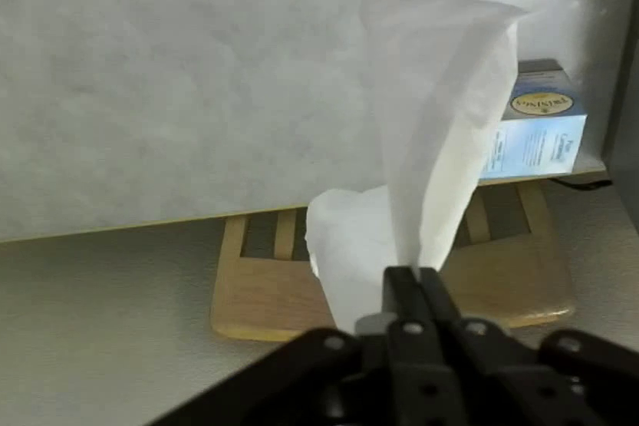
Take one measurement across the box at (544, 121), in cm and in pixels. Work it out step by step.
Actual size ≈ 10.7 cm
Edges: (525, 177), (562, 70)
Apparent size = √((562 - 525)² + (177 - 70)²) = 113 px
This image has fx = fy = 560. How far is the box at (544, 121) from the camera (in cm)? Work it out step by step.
Distance = focal length · actual size / apparent size = 560 · 10.7 / 113 = 53.0 cm
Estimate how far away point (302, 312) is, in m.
0.688
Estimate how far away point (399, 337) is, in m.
0.124
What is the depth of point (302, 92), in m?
0.595
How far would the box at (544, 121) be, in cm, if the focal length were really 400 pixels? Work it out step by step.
Distance = focal length · actual size / apparent size = 400 · 10.7 / 113 = 37.9 cm
